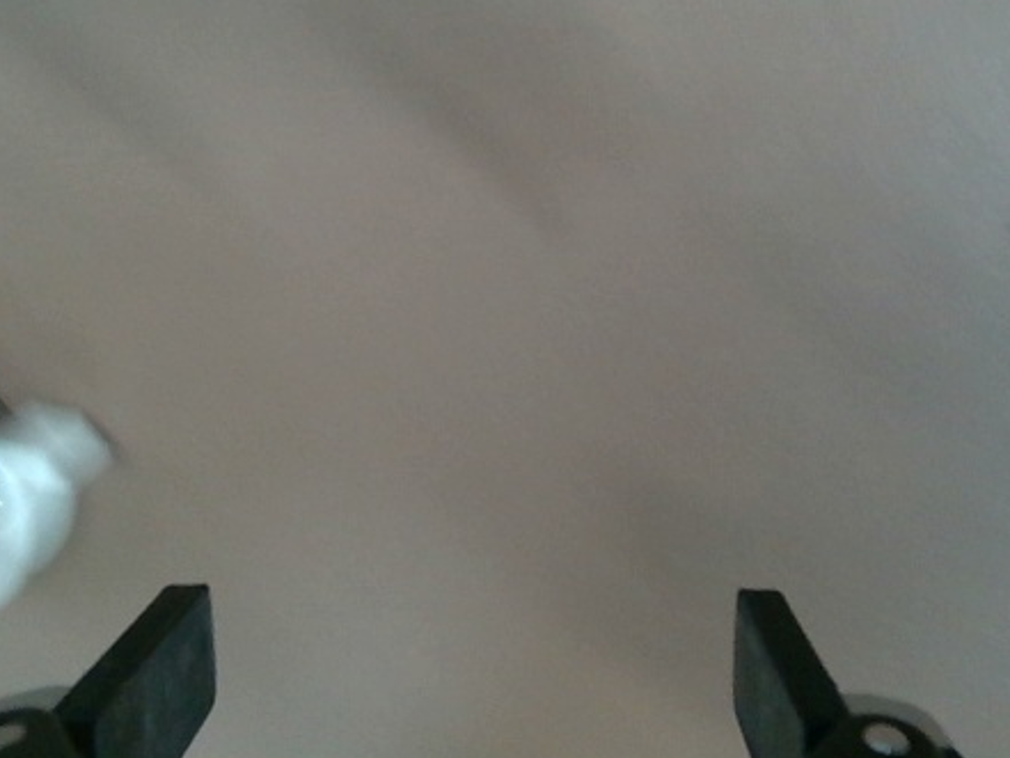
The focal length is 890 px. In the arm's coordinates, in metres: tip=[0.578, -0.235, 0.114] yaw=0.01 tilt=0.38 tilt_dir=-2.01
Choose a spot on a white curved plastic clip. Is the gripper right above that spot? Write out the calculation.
White curved plastic clip: at (46, 452)
Going straight down, the gripper lands at: (560, 343)
Error right in the image ≈ -0.180 m
Error up in the image ≈ -0.048 m
Image right, in the arm's axes = (cos(yaw), sin(yaw)) = (cos(0.01), sin(0.01)) = (1.000, 0.010)
Image up, in the arm's axes = (-sin(yaw), cos(yaw)) = (-0.010, 1.000)
Move = error right · image right + error up · image up = -0.180 · (1.000, 0.010) + (-0.048) · (-0.010, 1.000) = (-0.180, -0.050) m
New position = tip + move = (0.578, -0.235) + (-0.180, -0.050) = (0.398, -0.285) m
Distance to move = √((-0.180)² + (-0.050)²) = 0.187 m
Lined up (within 0.02 m)? 0.187 ≥ 0.02, so no
